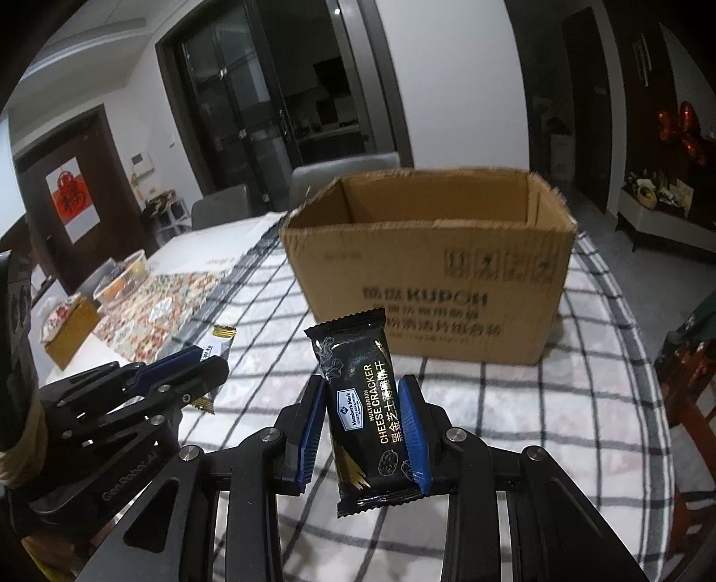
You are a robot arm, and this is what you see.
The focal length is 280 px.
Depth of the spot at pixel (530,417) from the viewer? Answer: 19.7 cm
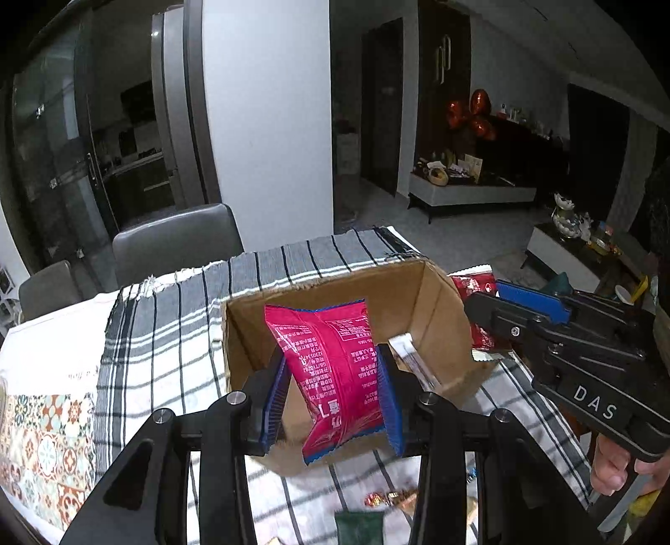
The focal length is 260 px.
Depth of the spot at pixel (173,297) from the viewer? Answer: 46.5 cm
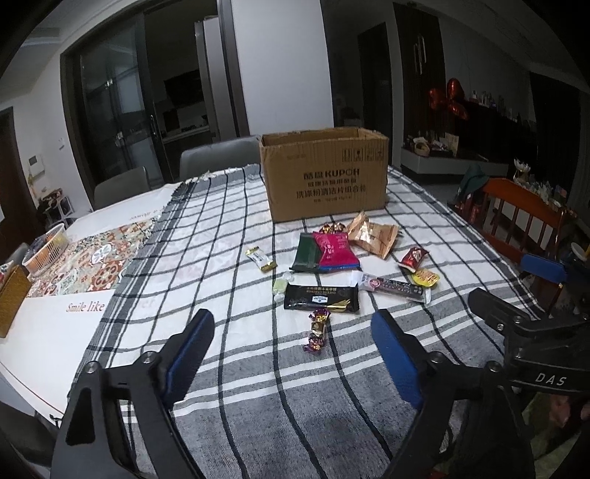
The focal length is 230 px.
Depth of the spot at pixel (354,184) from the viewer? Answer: 39.8 cm
